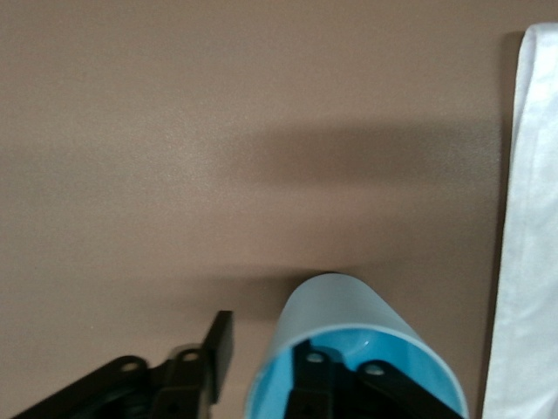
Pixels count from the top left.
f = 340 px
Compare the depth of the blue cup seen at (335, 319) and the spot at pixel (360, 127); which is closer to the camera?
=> The blue cup seen at (335, 319).
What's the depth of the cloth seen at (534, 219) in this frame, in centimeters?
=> Approximately 18.1 centimeters.
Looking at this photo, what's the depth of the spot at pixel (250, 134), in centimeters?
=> Approximately 18.3 centimeters.
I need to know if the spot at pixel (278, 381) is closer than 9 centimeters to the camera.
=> No.
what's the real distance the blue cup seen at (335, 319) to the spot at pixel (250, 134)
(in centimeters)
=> Approximately 10.8 centimeters.
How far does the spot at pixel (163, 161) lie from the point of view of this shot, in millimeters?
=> Approximately 188 millimeters.
